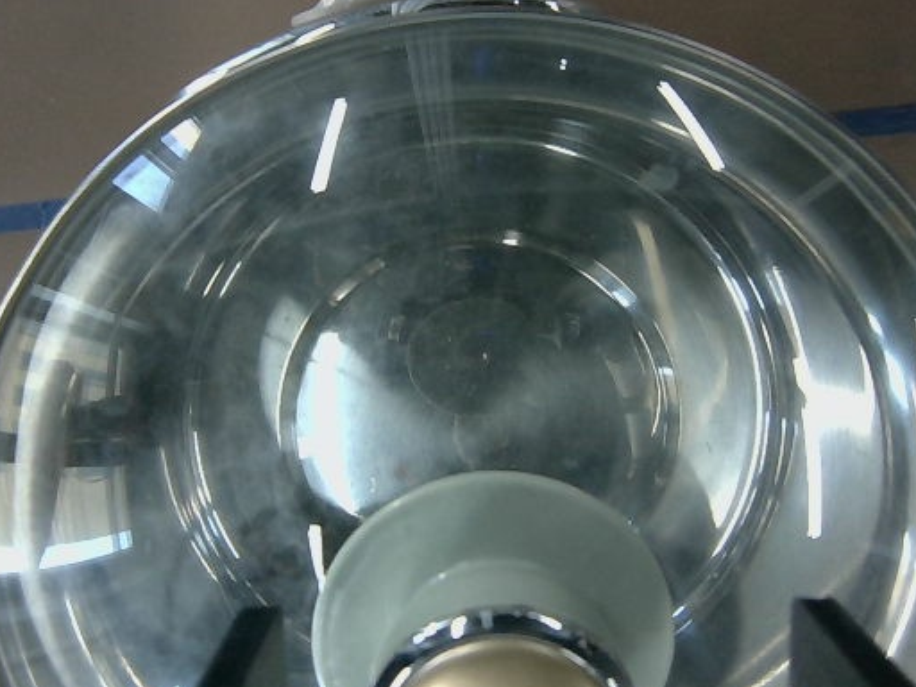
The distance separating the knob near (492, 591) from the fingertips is 3.2 cm.
